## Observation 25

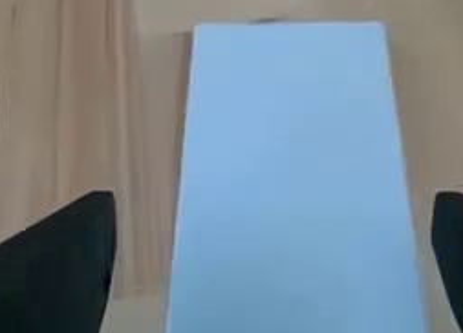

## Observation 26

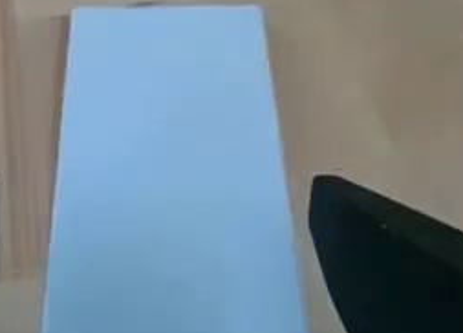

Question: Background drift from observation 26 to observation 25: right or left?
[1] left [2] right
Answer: 2

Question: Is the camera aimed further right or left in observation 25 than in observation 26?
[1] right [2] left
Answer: 2

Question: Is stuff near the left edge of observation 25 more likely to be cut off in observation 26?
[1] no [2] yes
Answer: 2

